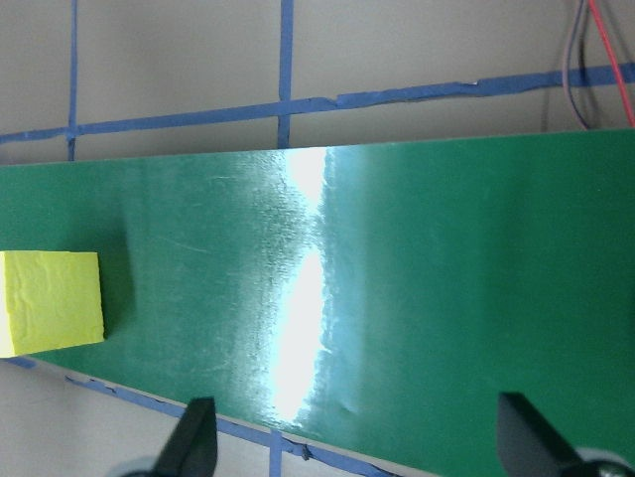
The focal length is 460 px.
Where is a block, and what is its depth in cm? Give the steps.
Position in the image: (51, 315)
Endpoints: (52, 251), (52, 350)
Size in the image = 350 - 251 = 99 px
True size ≈ 6.3 cm
Depth = focal length × true size / size in the image = 460 × 6.3 / 99 = 29.3 cm
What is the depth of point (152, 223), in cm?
29.7
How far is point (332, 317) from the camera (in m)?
0.24
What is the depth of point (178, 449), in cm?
11.5
